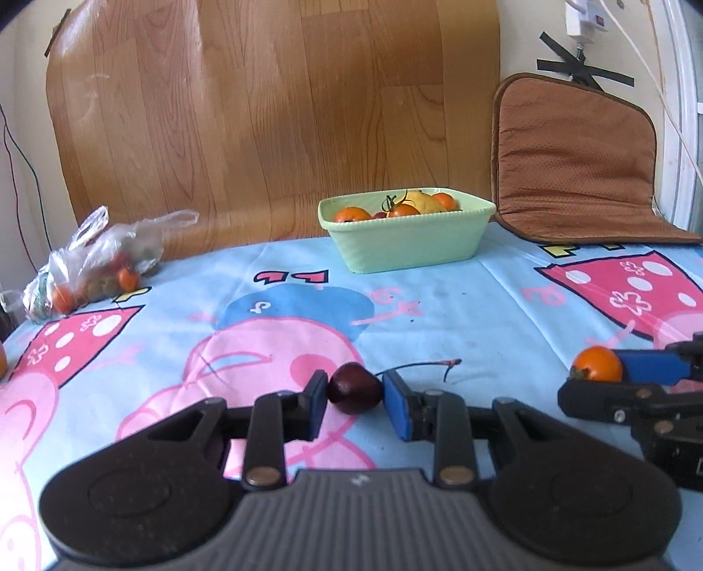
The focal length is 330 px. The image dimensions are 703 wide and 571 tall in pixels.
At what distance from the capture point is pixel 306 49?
33.1cm

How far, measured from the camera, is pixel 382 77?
1.172 feet

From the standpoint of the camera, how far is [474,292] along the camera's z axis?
251 millimetres

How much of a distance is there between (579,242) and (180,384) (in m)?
0.414

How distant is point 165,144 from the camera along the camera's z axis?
39.7 centimetres

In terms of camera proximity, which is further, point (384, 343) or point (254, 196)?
point (254, 196)

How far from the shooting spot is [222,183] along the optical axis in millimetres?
440

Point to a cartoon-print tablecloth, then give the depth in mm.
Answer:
[483, 308], 232 mm

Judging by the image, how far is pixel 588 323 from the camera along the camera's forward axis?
0.635 feet

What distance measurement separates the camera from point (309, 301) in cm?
26.7

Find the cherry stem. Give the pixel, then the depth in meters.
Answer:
[420, 364], 0.188 meters

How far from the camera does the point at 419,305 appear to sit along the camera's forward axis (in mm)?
245

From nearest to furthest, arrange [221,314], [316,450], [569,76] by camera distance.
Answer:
[316,450]
[221,314]
[569,76]

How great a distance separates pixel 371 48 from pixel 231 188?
284 mm

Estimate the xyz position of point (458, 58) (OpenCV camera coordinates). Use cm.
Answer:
(13.5, -32.9, 33.7)

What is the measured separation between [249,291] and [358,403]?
0.649 feet

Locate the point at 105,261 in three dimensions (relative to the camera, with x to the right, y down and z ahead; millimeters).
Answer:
(-326, -52, 325)

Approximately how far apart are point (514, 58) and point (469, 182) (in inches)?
8.65

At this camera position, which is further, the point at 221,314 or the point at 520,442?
the point at 221,314

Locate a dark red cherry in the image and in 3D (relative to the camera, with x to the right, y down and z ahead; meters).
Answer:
(355, 388), at (-0.002, 0.038, 0.142)
